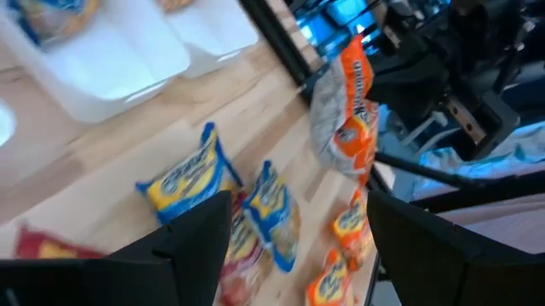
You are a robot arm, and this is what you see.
the surface at (502, 106) distance from viewpoint - 8.8 in.
range to the surface at (134, 56) - 14.9 in.
farther of the surface at (392, 244) and the surface at (516, 265) - The surface at (392, 244).
viewer distance to the surface at (454, 30) - 10.1 in.
camera depth of the surface at (527, 144) - 114.9 in.
